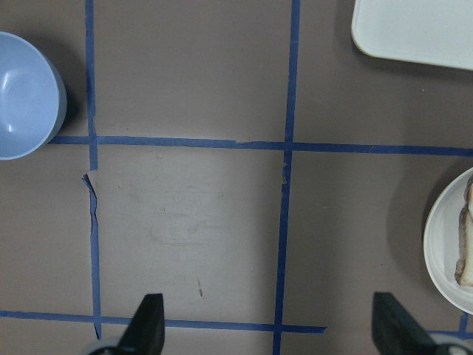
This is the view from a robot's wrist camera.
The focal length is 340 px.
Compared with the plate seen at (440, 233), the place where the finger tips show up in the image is lower.
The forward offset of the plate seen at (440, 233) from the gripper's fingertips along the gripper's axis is 10.2 inches.
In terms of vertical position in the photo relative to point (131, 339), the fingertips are further up.
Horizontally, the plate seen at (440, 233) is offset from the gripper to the right.
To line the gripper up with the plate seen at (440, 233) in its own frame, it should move 9.4 inches to the right and 1.5 inches down.
